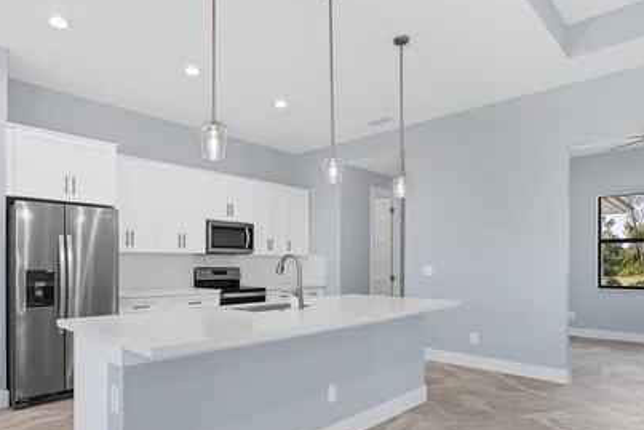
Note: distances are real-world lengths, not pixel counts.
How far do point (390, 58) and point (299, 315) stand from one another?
8.18 ft

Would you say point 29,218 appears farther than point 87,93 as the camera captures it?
No

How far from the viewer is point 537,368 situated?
4.59 m

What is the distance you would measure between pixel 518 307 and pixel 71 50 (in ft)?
16.1

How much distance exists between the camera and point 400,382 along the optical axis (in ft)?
11.2

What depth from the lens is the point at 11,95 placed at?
3.86 metres

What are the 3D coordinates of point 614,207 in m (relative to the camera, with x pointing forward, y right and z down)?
(7.29, 4.38, -0.06)

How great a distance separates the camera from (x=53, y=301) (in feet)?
10.8

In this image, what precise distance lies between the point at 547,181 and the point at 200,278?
4017 millimetres

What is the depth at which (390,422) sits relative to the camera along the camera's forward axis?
3162 millimetres

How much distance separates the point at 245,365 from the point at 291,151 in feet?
16.1

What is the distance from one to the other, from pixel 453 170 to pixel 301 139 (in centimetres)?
209

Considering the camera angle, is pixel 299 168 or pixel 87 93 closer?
pixel 87 93

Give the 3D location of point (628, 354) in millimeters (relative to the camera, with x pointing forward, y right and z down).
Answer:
(6039, 3927, 1850)

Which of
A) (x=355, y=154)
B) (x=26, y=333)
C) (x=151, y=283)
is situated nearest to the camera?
(x=26, y=333)

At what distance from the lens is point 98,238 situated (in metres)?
3.61

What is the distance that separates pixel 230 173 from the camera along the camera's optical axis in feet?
19.3

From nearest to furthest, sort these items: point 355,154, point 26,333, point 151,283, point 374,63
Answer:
point 26,333
point 374,63
point 151,283
point 355,154

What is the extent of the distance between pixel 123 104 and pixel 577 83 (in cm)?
463

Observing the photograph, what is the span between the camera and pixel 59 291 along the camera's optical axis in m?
3.31

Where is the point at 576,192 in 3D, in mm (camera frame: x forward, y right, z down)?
(7579, 3982, -300)

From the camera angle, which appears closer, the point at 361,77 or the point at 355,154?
the point at 361,77

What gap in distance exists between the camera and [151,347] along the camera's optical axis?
4.77 ft
